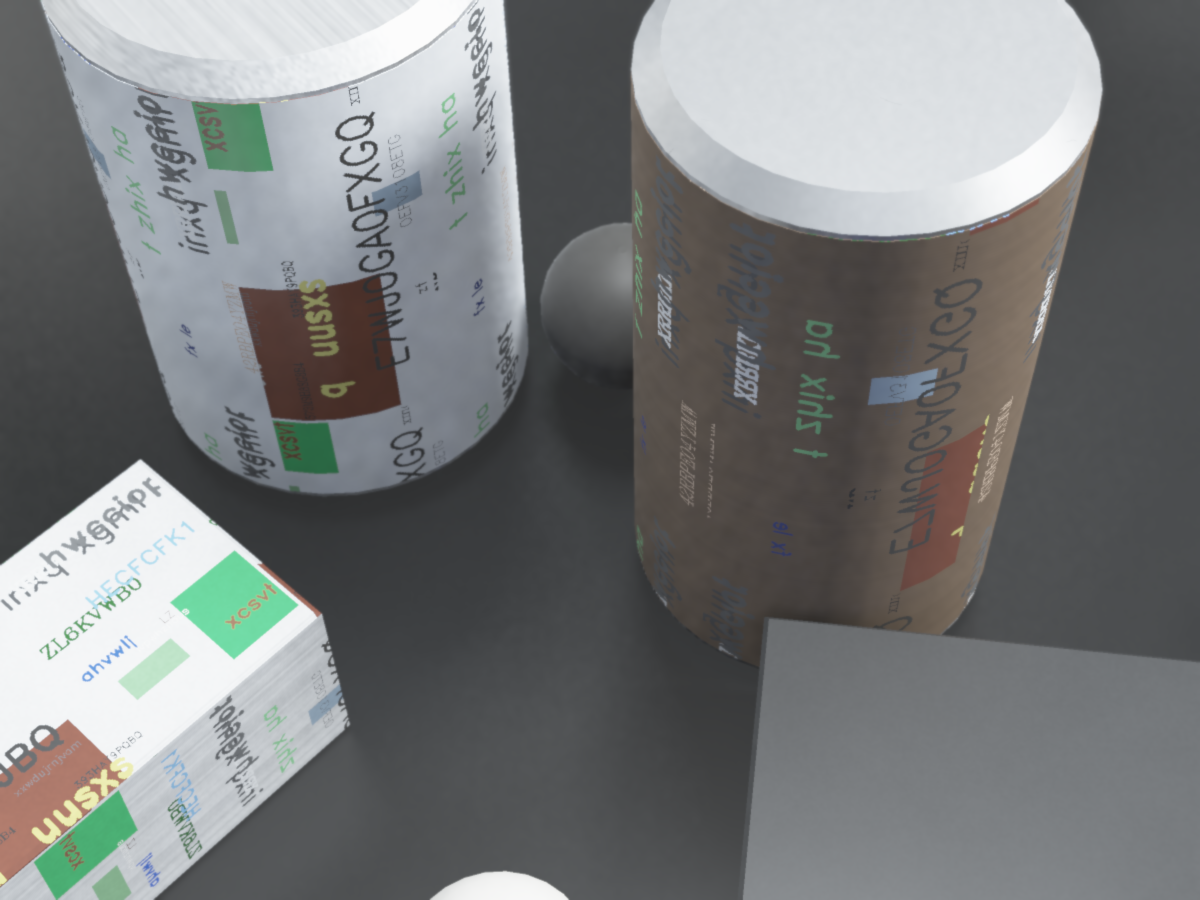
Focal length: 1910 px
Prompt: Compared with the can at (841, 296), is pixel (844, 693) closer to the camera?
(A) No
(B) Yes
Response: (A)

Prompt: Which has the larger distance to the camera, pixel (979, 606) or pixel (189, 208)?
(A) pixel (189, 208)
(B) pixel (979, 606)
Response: (B)

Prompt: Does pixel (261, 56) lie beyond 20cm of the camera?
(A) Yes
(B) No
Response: (A)

